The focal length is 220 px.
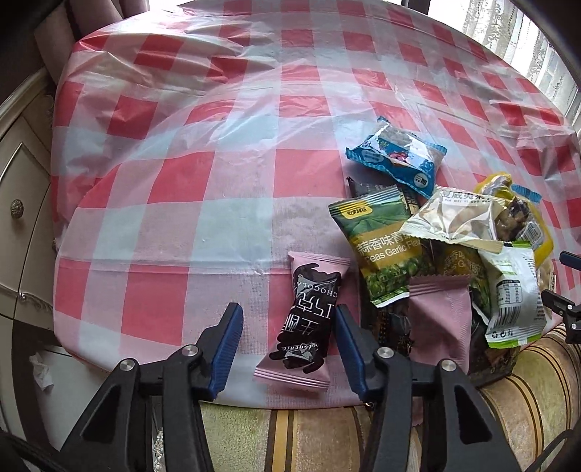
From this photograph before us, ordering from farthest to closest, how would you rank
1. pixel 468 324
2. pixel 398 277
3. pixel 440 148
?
pixel 440 148
pixel 398 277
pixel 468 324

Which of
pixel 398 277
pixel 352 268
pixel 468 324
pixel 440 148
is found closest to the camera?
pixel 468 324

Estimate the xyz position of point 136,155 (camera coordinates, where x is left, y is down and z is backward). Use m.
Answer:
(0.166, -0.106, -0.191)

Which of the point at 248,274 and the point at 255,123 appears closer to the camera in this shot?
the point at 248,274

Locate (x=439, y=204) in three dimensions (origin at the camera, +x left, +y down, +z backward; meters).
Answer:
(-0.099, -0.030, -0.119)

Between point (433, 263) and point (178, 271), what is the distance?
16.8cm

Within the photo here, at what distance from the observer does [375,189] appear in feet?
0.490

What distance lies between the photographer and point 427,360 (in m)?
0.079

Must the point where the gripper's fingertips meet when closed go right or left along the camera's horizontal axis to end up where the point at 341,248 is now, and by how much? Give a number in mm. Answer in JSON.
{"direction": "right", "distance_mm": 37}

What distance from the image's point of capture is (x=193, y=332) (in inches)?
5.05

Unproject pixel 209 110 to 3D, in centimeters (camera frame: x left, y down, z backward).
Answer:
(9.3, -16.9, -22.1)

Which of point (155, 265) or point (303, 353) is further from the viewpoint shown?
point (155, 265)

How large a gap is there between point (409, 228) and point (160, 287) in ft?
0.551

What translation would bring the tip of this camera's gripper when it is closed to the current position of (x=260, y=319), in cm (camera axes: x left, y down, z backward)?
(1.6, 0.7, -0.1)

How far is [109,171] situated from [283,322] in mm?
246

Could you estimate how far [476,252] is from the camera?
106 millimetres

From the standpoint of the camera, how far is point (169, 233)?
156 millimetres

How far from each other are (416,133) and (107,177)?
0.353 metres

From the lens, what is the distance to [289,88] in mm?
237

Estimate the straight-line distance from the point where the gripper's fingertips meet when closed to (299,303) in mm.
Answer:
22

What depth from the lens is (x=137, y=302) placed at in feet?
0.443

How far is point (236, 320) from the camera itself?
110 millimetres

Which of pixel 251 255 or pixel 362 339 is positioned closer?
pixel 362 339

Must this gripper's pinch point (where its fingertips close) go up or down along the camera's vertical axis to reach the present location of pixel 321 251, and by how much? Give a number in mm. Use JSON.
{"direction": "up", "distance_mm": 34}

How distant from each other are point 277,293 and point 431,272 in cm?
9.6

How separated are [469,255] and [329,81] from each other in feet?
0.934

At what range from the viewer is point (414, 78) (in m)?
0.254
